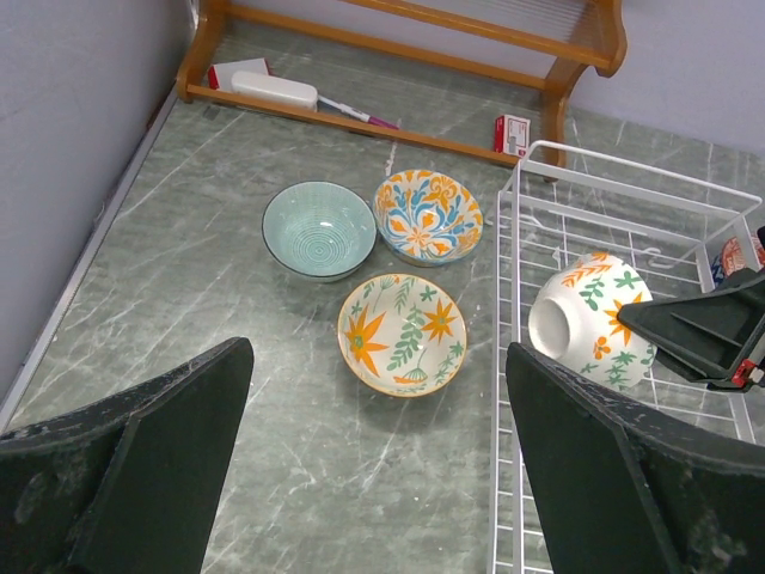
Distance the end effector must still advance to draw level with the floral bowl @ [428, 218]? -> around 33.6 centimeters
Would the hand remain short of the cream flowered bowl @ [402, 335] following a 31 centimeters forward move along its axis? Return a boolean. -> false
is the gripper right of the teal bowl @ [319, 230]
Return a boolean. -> true
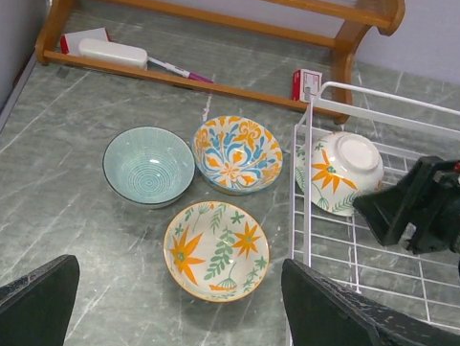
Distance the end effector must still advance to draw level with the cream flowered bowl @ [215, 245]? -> around 19.5 centimeters
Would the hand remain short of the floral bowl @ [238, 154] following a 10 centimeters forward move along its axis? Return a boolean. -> true
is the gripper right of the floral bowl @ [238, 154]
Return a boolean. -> false
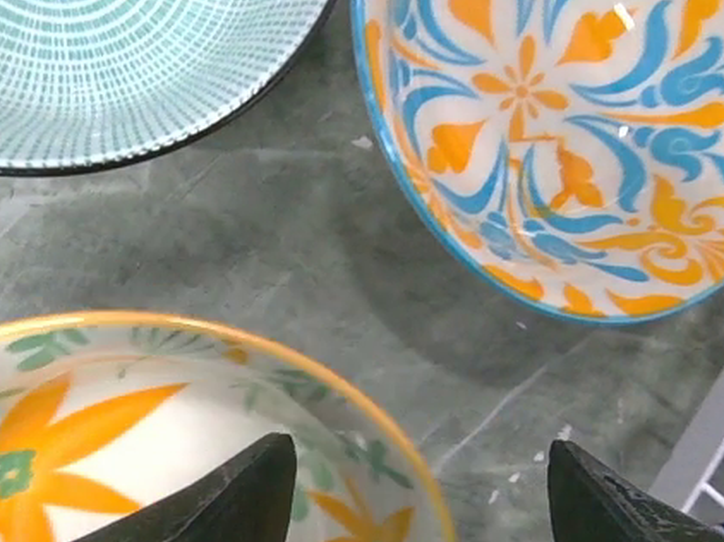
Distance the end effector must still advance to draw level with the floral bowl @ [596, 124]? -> around 9.6 centimeters
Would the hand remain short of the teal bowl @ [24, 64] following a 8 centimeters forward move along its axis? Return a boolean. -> false
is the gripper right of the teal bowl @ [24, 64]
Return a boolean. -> true
